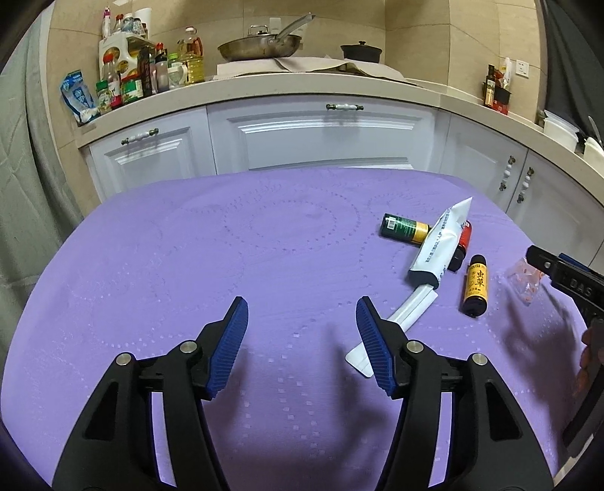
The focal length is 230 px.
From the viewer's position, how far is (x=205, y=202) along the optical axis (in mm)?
308

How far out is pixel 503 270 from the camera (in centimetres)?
19.8

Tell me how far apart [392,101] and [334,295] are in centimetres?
72.6

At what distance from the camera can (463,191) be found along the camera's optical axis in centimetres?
34.1

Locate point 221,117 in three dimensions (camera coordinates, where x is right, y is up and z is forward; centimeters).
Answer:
(-22.2, 34.3, 53.8)

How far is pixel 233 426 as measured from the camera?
0.11 meters

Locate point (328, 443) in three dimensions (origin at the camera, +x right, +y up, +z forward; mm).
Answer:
(15, -119, 100)

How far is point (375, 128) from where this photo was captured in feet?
2.23

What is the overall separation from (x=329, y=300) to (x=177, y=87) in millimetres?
766

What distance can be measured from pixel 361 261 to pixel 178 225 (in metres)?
0.22

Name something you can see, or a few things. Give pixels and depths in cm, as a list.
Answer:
- yellow label [476, 287]: 16.2 cm
- worktop [189, 264]: 21.5 cm
- green can [404, 229]: 23.2 cm
- white paper strip [410, 306]: 16.4 cm
- crumpled white packet [440, 242]: 19.0 cm

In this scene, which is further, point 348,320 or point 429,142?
point 429,142

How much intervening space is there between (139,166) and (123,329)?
57.5 centimetres

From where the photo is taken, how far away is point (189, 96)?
461 mm

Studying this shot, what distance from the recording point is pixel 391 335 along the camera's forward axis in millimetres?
84

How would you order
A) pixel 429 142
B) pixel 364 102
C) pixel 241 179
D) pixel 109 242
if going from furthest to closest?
1. pixel 429 142
2. pixel 364 102
3. pixel 241 179
4. pixel 109 242

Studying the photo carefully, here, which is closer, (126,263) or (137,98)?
(126,263)

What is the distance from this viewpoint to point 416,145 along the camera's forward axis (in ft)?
2.51
